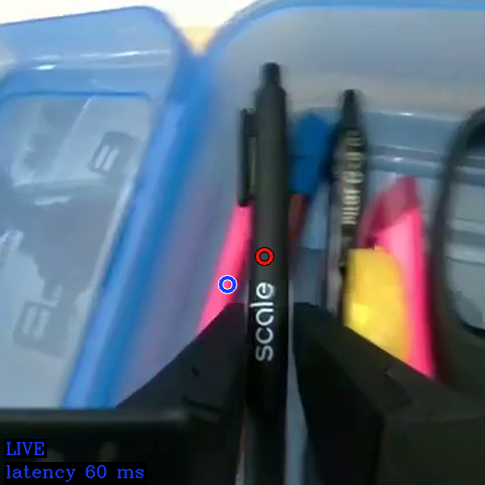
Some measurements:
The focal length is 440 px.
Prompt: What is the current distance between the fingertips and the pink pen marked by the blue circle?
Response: 1.7 cm

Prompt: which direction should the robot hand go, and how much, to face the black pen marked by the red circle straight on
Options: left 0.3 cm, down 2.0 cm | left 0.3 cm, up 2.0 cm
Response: left 0.3 cm, up 2.0 cm

